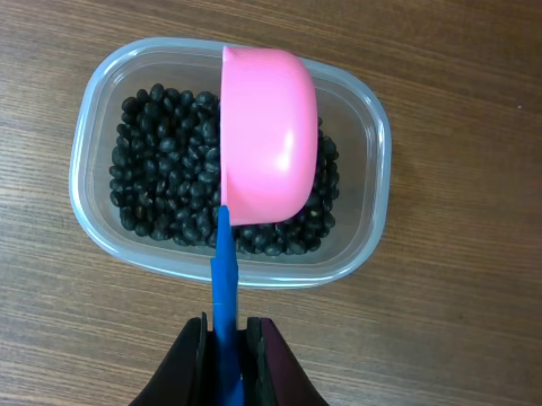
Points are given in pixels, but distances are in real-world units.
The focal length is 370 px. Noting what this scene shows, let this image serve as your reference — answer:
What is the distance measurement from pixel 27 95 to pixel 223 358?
24.1 centimetres

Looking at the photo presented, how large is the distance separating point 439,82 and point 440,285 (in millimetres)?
155

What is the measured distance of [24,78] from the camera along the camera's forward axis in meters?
0.231

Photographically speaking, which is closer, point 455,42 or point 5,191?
point 5,191

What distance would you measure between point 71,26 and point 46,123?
0.235 feet

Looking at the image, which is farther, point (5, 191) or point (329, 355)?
point (329, 355)

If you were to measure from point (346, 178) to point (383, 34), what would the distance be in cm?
13.8

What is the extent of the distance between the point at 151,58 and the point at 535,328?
32.9cm

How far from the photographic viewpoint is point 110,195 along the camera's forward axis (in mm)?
196

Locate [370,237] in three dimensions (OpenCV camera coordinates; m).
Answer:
(0.051, 0.018, 0.195)

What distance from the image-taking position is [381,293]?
27.1 cm

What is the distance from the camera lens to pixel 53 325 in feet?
0.727

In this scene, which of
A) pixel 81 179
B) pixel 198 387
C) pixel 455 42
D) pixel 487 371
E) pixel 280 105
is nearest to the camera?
pixel 198 387

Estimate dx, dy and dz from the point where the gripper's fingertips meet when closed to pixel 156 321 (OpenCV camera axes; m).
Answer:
(-0.066, 0.044, 0.142)

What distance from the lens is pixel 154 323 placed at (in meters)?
0.236

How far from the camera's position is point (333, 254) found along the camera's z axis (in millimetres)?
205

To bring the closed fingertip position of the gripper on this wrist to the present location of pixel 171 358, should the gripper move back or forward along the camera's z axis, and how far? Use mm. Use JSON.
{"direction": "back", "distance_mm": 25}

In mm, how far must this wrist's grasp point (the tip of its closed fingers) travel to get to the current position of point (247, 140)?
65

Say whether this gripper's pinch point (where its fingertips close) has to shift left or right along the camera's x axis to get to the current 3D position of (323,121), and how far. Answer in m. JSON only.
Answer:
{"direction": "right", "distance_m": 0.042}

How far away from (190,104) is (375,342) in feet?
0.676

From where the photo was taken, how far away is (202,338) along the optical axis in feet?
0.254

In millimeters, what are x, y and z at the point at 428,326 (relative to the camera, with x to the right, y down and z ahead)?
(113, 89, 277)

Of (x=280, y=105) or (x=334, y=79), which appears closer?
(x=280, y=105)

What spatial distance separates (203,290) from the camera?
0.803 ft

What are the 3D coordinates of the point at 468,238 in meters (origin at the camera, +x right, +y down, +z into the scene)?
(0.147, 0.027, 0.290)

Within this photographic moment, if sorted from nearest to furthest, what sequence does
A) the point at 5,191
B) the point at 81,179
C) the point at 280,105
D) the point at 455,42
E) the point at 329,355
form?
the point at 280,105
the point at 81,179
the point at 5,191
the point at 329,355
the point at 455,42

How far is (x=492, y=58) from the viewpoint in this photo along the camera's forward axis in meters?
0.310
